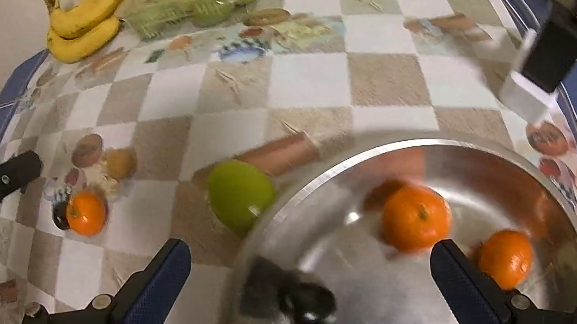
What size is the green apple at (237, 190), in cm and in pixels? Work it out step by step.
Real size: about 3.8 cm
Edge pixels: (216, 216), (257, 168)
Size in the image = sqrt((257 - 216)^2 + (216 - 168)^2) = 63 px
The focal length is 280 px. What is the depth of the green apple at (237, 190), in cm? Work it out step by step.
Distance = focal length * real size / size in the image = 280 * 3.8 / 63 = 16.9 cm
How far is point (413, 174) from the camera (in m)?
0.171
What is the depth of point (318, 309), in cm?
13.6
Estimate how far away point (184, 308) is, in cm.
15.9
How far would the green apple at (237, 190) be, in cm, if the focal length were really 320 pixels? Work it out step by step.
Distance = focal length * real size / size in the image = 320 * 3.8 / 63 = 19.3 cm
